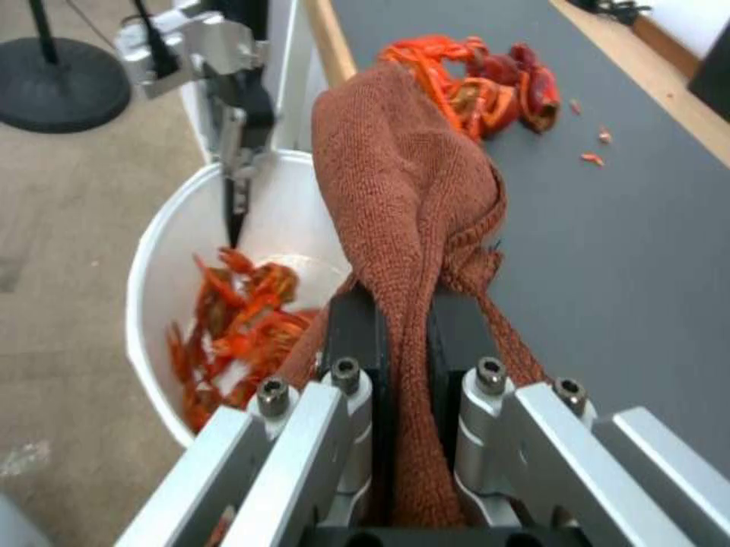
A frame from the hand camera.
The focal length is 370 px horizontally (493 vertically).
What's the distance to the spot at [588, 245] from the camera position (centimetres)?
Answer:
The camera is 22.0cm from the spot at [588, 245].
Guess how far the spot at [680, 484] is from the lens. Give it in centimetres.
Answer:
Estimated at 6.1cm.
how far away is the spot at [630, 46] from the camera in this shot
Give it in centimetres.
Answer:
58.3cm, roughly.
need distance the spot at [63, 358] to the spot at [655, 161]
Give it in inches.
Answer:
I get 42.1in.
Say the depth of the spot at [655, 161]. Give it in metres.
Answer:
Roughly 0.326m from the viewpoint.
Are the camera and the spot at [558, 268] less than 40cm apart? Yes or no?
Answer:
Yes
